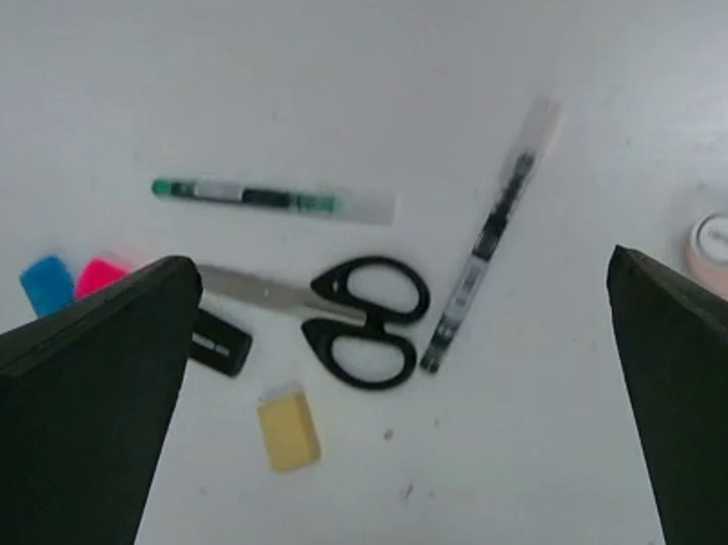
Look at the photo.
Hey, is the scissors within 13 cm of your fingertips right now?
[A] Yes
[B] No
[B]
